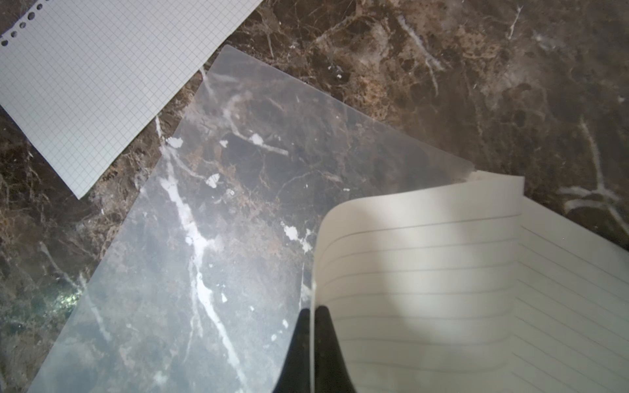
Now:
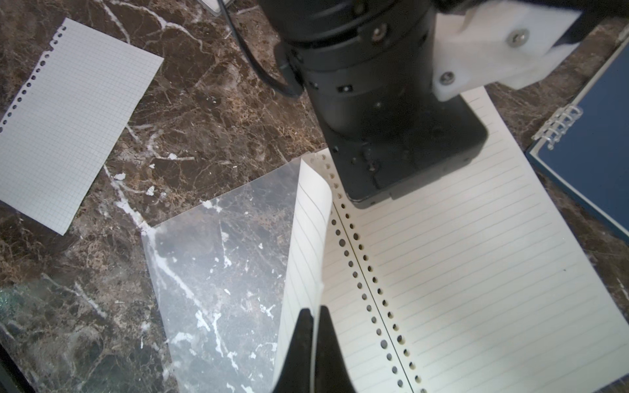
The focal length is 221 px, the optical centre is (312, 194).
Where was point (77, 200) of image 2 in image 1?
[108, 155]
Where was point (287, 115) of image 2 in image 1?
[449, 136]
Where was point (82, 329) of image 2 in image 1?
[74, 344]
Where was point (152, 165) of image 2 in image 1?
[224, 142]
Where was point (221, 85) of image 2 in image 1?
[355, 52]
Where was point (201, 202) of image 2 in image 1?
[283, 227]
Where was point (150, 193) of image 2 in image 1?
[212, 183]
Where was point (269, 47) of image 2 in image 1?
[445, 16]
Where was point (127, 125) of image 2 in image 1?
[202, 68]
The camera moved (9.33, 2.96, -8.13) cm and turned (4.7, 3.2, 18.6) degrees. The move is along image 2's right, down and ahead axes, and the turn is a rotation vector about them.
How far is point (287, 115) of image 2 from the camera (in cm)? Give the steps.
Match in image 1: (449, 136)
Lens distortion: small
With the camera's turn undone = (449, 136) rotated by (-4.7, -3.2, -18.6) degrees = (408, 120)
Disparity in x = 408 - 287 = 121 px
Pixels from centre = 408 - 312 = 96 px
Depth = (focal length · move right - pixels from centre · move ahead) / disparity = (221 · 9.33 - 96 · (-8.13)) / 121 = (2061.93 - (-780.48)) / 121 = 2842.41 / 121 = 23.5 cm
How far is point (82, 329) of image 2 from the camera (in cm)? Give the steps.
Match in image 1: (74, 344)
Lens distortion: small, but non-square pixels can throw off triangulation
Estimated depth ≈ 20.6 cm
